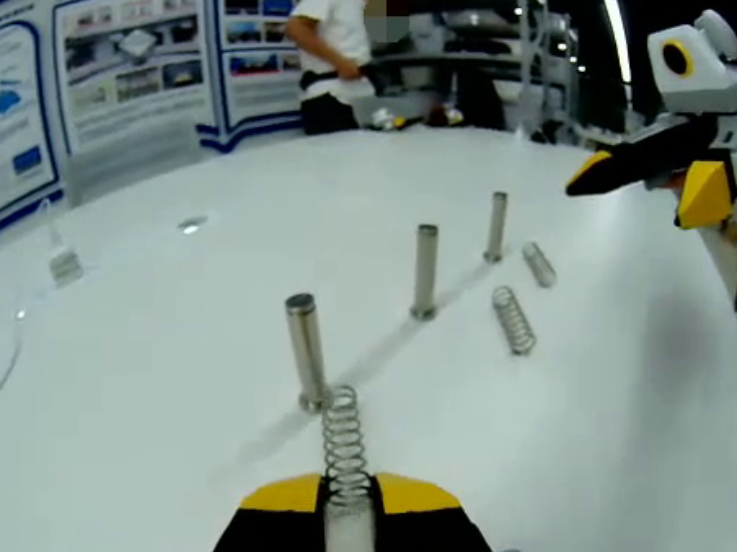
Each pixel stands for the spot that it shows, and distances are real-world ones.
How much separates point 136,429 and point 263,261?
0.18 metres

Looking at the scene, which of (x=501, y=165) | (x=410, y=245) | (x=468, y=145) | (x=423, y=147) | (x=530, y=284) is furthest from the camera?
(x=468, y=145)

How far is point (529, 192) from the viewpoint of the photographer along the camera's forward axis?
489 mm

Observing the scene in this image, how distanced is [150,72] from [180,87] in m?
0.22

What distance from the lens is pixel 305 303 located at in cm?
12.8

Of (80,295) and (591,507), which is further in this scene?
(80,295)

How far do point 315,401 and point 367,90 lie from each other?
156.6 centimetres

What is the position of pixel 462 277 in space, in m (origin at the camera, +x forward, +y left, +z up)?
(0.259, -0.072, 0.000)

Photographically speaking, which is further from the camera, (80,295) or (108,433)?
(80,295)

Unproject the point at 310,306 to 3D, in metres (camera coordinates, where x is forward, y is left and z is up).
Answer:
(0.128, 0.022, -0.011)

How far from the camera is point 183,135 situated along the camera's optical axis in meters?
0.88

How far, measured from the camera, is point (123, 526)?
8.7 cm

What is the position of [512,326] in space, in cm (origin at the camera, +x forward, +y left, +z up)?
(19.3, -8.6, -2.8)

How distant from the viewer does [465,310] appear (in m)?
0.22

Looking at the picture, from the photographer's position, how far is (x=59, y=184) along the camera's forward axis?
1.28 m

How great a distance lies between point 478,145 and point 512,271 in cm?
80.7

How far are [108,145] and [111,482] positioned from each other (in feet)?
3.27

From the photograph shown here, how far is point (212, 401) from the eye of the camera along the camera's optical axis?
0.507 feet

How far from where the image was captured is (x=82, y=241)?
39.6 cm

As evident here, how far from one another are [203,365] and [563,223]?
0.40m

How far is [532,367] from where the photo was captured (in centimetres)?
17.3

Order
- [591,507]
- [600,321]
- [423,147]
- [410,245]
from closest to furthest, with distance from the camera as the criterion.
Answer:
[591,507] < [600,321] < [410,245] < [423,147]
